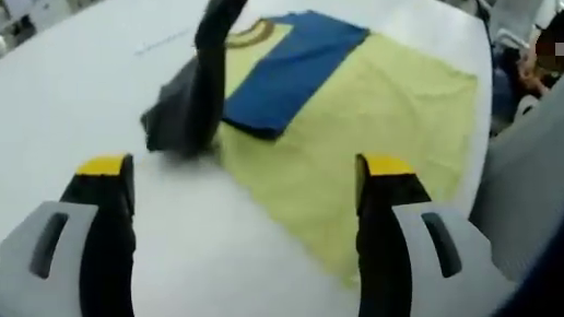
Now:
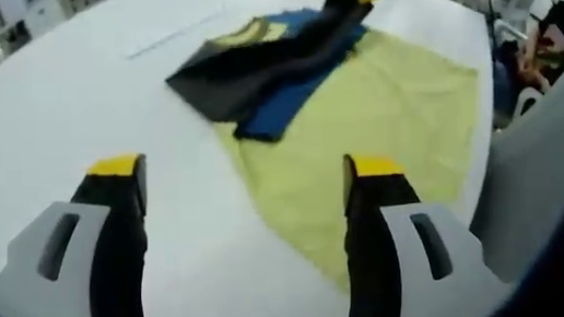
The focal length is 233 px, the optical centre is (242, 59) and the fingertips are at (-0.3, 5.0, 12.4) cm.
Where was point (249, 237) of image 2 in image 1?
[250, 232]
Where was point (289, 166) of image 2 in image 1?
[290, 164]
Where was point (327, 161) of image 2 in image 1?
[328, 159]
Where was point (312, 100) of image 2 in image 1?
[314, 99]
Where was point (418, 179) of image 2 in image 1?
[424, 179]
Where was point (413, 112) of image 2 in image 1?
[414, 114]
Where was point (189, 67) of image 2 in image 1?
[195, 65]
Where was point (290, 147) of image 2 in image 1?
[291, 145]
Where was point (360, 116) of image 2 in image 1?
[361, 116]
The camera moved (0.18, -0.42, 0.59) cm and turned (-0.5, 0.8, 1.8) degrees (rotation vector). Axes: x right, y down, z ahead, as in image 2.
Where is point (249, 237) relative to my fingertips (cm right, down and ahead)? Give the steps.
Match in image 1: (250, 232)
Lens distortion: too large to triangulate
Depth by eye ≈ 15.7 cm
Right of the camera ≈ 0.6 cm
Down from the camera ≈ 15.4 cm
From the fingertips = (right, down, depth) - fingertips = (0.6, 15.4, 15.7) - (-0.3, 5.0, 12.4) = (0.9, 10.4, 3.3) cm
Is that point where the fingertips would close? no
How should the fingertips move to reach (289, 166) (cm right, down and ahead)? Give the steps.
Match in image 1: (290, 164)
Lens distortion: small
Without the rotation = (290, 164) rotated by (0.5, -0.8, -1.8) degrees = (290, 160)
Parallax in y = 160 - 166 = -6 px, too small to triangulate
Depth by eye ≈ 21.1 cm
Right of the camera ≈ 4.7 cm
Down from the camera ≈ 10.7 cm
From the fingertips = (right, down, depth) - fingertips = (4.7, 10.7, 21.1) - (-0.3, 5.0, 12.4) = (5.0, 5.7, 8.7) cm
Is that point where the fingertips would close? no
